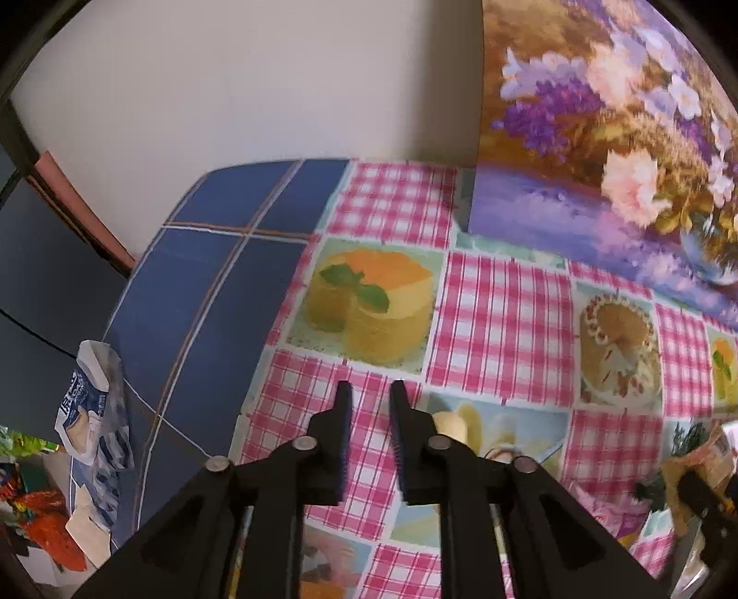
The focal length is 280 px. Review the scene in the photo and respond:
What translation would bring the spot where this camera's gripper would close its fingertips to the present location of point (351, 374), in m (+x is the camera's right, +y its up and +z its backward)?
(-0.012, -0.009, -0.079)

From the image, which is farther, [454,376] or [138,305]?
[138,305]

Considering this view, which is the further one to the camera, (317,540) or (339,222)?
(339,222)

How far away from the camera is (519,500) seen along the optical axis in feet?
0.17

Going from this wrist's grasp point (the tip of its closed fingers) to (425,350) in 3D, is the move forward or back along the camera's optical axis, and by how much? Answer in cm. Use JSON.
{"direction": "forward", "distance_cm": 7.9}

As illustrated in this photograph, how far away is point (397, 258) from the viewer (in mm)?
249

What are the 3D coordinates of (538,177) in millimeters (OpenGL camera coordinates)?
(141, 115, -181)

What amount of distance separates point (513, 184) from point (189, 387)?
34.2 centimetres

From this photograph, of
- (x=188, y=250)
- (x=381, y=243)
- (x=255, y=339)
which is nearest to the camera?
(x=255, y=339)

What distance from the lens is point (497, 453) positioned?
0.17 metres

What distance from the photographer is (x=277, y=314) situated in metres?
0.24

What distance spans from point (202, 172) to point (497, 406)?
576 millimetres

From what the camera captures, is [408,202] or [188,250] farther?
[188,250]

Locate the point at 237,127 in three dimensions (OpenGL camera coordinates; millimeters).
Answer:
(-196, 285, -323)

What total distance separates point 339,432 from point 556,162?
9.46 inches

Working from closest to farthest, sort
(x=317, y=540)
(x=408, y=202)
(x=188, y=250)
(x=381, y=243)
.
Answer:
(x=317, y=540) < (x=381, y=243) < (x=408, y=202) < (x=188, y=250)

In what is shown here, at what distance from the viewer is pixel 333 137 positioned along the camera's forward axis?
0.31 meters

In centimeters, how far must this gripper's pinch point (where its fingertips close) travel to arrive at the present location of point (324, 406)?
8.6

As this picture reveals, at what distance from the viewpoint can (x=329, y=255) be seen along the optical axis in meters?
0.26

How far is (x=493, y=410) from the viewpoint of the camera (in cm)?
18.2

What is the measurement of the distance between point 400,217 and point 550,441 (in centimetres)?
24.3

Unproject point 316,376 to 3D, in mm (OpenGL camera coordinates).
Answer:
(-40, -46, -213)

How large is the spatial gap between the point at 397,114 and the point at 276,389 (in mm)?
315

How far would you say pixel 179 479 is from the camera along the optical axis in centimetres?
18.5

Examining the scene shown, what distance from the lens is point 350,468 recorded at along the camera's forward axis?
17.9 cm

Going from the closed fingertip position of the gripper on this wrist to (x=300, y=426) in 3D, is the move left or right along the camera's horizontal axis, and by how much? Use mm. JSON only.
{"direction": "left", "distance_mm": 51}

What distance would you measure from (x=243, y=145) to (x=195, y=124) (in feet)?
0.36
